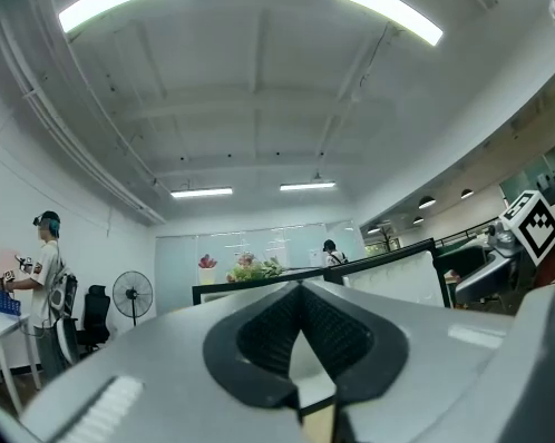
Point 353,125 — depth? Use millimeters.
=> 3079 millimeters
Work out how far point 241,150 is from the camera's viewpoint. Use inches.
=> 144.6 inches
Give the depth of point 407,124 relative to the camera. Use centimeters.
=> 274.1 centimeters
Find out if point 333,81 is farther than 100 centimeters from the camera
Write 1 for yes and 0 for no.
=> 1
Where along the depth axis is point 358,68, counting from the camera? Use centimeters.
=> 188.1 centimeters
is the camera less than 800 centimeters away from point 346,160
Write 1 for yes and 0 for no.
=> 1
